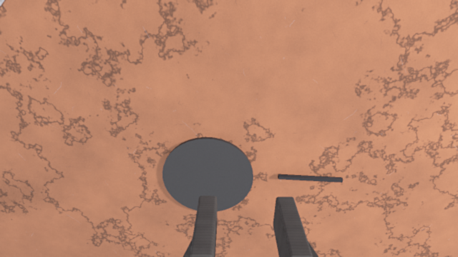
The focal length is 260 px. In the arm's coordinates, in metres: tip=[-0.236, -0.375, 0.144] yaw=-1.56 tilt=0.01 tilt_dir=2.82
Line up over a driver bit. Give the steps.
Driver bit: at (310, 178)
Spot straight below the gripper: (239, 120)
Error right in the picture ≈ 0.077 m
Error up in the picture ≈ -0.063 m
Picture right, in the arm's axes = (cos(yaw), sin(yaw)) = (cos(-1.56), sin(-1.56)) = (0.011, -1.000)
Picture up, in the arm's axes = (-sin(yaw), cos(yaw)) = (1.000, 0.011)
Move = error right × picture right + error up × picture up = 0.077 × (0.011, -1.000) + (-0.063) × (1.000, 0.011) = (-0.062, -0.078) m
Target = tip + move = (-0.236, -0.375) + (-0.062, -0.078) = (-0.298, -0.453) m
Length of the move = √((-0.062)² + (-0.078)²) = 0.100 m
Lined up before moving (within 0.02 m)? 0.100 ≥ 0.02, so no
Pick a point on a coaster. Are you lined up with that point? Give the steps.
Coaster: at (207, 173)
Spot straight below the gripper: (239, 120)
Error right in the picture ≈ -0.032 m
Error up in the picture ≈ -0.060 m
Picture right, in the arm's axes = (cos(yaw), sin(yaw)) = (cos(-1.56), sin(-1.56)) = (0.011, -1.000)
Picture up, in the arm's axes = (-sin(yaw), cos(yaw)) = (1.000, 0.011)
Move = error right × picture right + error up × picture up = -0.032 × (0.011, -1.000) + (-0.060) × (1.000, 0.011) = (-0.060, 0.031) m
Target = tip + move = (-0.236, -0.375) + (-0.060, 0.031) = (-0.296, -0.344) m
Length of the move = √((-0.060)² + 0.031²) = 0.068 m
Lined up (within 0.02 m)? 0.068 ≥ 0.02, so no
